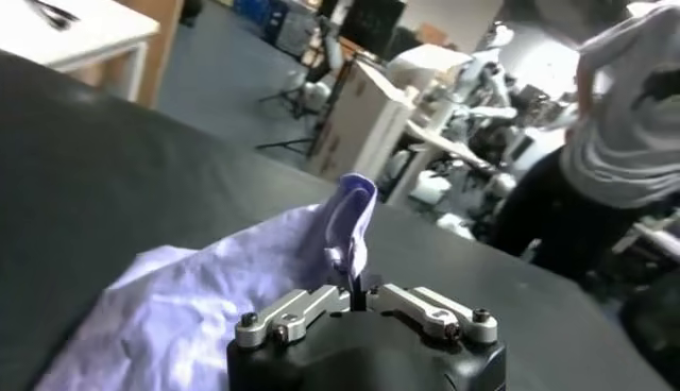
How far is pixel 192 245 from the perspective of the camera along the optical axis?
0.37m

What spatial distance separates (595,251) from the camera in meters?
1.17

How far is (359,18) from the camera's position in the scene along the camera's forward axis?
211.6 cm

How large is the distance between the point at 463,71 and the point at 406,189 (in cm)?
164.1

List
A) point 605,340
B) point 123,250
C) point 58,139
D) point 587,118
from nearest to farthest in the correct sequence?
point 123,250, point 58,139, point 605,340, point 587,118

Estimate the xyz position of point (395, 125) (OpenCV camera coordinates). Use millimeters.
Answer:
(211, -277, 1354)

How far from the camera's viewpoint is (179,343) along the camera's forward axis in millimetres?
246

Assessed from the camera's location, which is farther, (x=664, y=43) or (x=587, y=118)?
(x=587, y=118)

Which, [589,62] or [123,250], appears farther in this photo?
[589,62]

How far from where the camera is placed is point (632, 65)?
1.05 metres

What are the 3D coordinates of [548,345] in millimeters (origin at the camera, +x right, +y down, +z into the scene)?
(331, 236, 552)

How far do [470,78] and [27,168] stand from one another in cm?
296.5

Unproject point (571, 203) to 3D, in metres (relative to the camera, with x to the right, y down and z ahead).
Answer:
(0.768, 0.020, 1.157)

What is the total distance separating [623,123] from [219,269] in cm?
126.1

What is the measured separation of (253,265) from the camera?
0.29 metres

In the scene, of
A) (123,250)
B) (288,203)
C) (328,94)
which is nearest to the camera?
(123,250)

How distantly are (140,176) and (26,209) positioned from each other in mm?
121

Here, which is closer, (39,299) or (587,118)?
(39,299)

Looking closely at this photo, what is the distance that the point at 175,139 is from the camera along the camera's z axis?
1.723ft

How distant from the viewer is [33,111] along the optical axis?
42.7 cm

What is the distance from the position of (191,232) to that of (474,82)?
289.8cm

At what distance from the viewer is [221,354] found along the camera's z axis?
253mm

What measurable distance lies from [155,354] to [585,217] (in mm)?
1303
